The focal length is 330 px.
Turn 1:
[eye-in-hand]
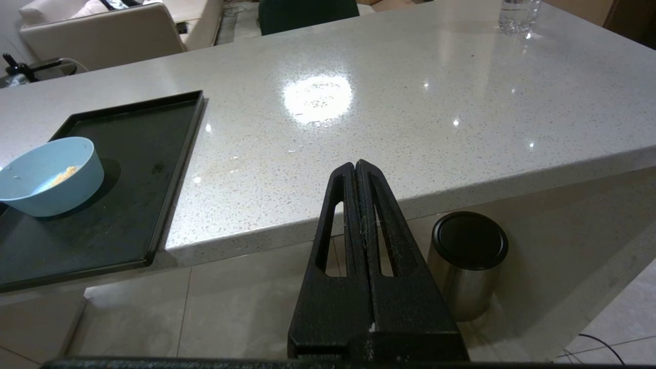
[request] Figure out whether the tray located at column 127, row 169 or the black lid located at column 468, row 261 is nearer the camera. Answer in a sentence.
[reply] The tray is the nearer one.
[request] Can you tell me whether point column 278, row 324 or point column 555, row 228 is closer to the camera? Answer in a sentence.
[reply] Point column 555, row 228 is closer to the camera.
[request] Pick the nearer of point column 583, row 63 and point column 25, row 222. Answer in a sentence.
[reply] Point column 25, row 222 is closer to the camera.
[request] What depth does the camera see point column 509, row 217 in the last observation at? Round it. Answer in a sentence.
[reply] The camera is 39 inches from point column 509, row 217 in the last observation.
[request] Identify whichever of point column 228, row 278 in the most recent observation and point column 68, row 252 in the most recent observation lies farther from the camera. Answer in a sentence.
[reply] Point column 228, row 278 in the most recent observation is further.
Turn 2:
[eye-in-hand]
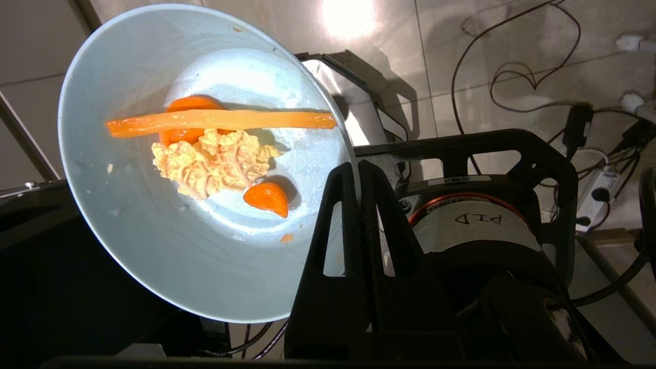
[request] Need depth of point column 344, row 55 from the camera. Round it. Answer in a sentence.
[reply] The depth is 40 inches.
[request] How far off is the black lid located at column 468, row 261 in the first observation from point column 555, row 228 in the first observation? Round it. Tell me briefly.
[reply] Close to 9 inches.
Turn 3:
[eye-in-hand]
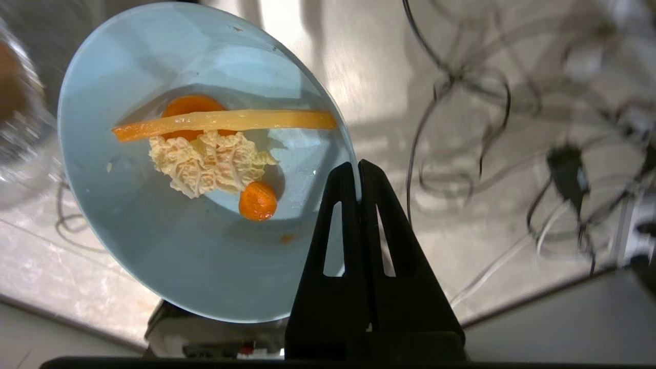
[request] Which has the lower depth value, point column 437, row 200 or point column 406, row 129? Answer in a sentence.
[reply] Point column 406, row 129 is nearer.
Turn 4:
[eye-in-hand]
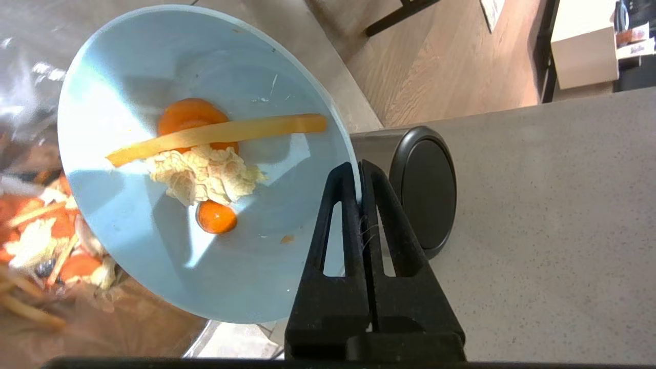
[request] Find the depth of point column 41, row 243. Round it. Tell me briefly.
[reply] 15 inches, roughly.
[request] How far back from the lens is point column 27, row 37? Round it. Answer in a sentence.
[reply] It's roughly 18 inches from the lens.
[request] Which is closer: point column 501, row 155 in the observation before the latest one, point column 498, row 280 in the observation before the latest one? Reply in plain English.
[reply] Going with point column 501, row 155 in the observation before the latest one.
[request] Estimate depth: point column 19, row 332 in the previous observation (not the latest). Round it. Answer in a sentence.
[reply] The camera is 40 inches from point column 19, row 332 in the previous observation (not the latest).
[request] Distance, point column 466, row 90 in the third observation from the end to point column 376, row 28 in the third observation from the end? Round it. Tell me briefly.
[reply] Around 13 inches.
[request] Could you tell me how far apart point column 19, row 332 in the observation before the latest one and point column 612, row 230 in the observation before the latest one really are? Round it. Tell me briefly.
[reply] Close to 66 inches.
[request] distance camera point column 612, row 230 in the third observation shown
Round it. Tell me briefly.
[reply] Close to 30 inches.
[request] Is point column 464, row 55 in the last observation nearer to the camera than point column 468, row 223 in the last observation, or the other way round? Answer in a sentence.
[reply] The nearer one is point column 468, row 223 in the last observation.
